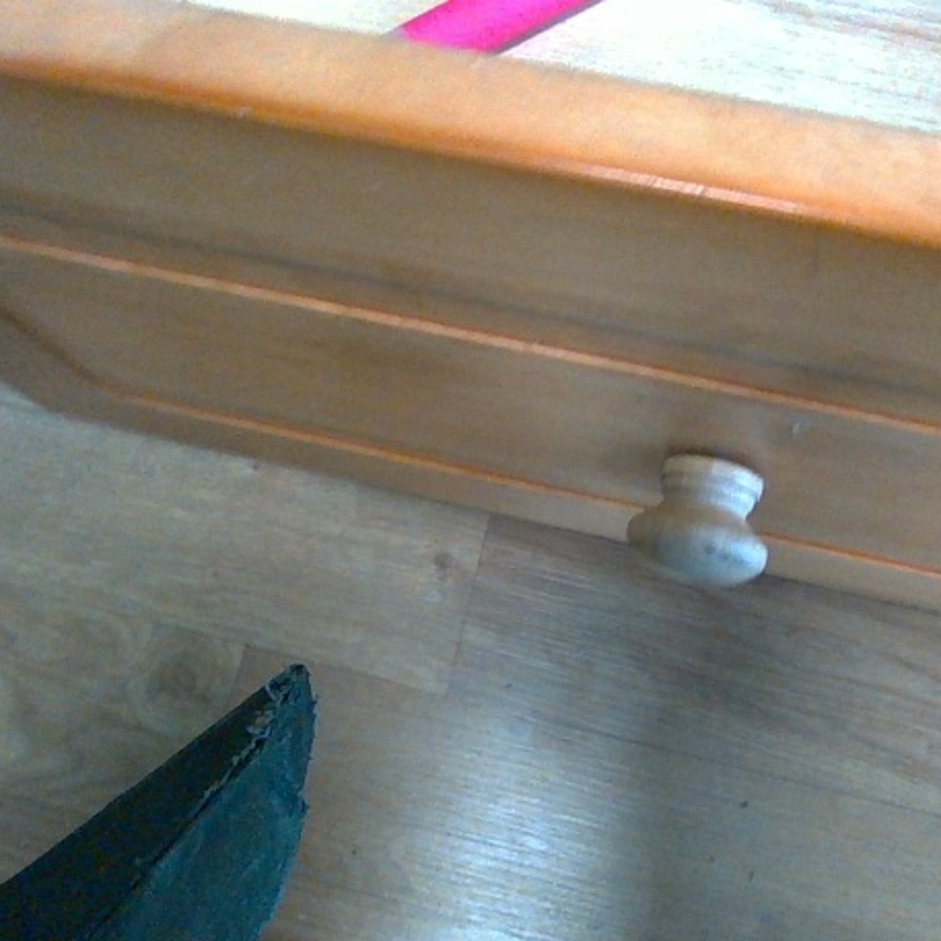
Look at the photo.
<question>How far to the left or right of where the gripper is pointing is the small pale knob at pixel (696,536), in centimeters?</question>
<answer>Right 1.4 centimeters.</answer>
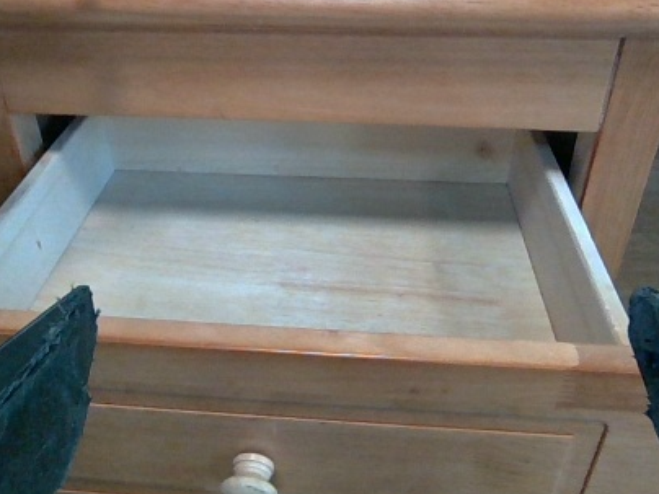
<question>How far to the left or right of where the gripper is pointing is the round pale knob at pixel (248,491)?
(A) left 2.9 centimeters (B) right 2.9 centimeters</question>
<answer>A</answer>
